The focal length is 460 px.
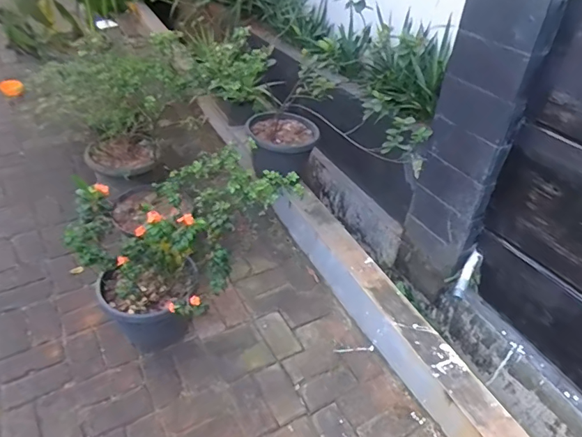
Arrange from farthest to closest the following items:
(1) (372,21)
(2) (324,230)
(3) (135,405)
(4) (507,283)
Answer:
(1) (372,21)
(2) (324,230)
(4) (507,283)
(3) (135,405)

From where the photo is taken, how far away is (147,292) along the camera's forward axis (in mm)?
1656

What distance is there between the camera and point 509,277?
169.9 cm

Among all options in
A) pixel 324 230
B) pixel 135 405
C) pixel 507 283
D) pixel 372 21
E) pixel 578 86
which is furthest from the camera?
pixel 372 21

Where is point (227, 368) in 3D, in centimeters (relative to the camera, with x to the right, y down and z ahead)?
(-22.6, 53.8, 166.9)

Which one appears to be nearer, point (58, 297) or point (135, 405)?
point (135, 405)

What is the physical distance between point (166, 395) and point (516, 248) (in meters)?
1.329

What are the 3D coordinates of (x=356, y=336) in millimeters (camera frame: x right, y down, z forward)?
(261, 465, 1811)

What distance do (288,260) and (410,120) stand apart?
2.704 feet

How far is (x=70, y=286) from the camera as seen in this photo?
1.892 meters

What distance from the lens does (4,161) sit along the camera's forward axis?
2468 mm

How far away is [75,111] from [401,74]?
1436mm

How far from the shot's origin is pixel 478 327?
1794mm

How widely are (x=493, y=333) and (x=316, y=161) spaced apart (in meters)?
1.290

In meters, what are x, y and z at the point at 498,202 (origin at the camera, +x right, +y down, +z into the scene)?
(0.769, -0.061, 1.669)

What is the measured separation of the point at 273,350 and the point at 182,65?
110.0 centimetres

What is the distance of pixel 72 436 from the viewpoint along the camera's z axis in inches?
56.38

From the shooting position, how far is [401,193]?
2120 millimetres

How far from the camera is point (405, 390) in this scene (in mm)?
1645

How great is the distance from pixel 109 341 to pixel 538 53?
172.4 centimetres

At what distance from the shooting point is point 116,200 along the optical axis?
79.10 inches

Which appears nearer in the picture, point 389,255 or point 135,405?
point 135,405

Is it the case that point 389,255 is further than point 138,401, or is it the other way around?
point 389,255
